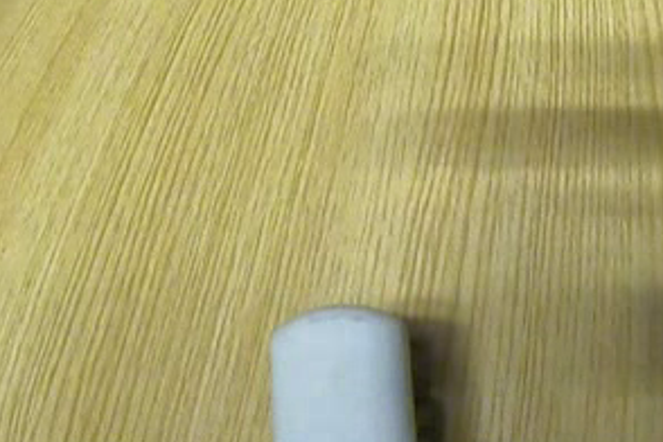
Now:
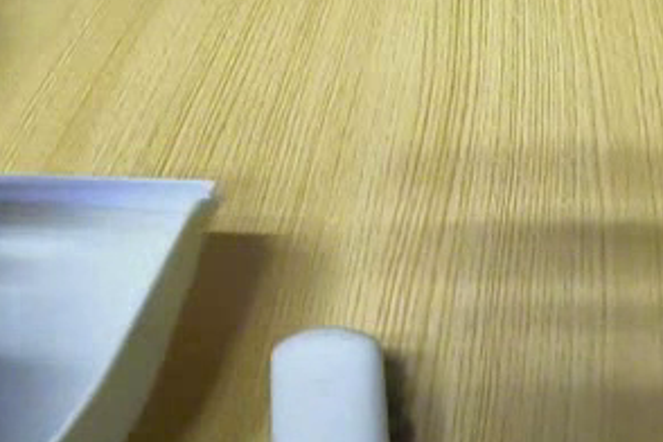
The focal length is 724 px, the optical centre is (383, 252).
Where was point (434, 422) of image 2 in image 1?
[469, 406]
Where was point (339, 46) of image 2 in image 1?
out of view
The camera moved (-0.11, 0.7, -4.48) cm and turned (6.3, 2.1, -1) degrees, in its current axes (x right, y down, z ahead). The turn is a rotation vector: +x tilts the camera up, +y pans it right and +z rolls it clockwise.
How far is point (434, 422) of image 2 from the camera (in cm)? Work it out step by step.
Match in image 1: (469, 406)
Lens distortion: too large to triangulate
Depth ≈ 24.8 cm
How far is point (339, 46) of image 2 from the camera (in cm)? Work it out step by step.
Match in image 1: out of view, so can't triangulate
Depth ≈ 37.8 cm
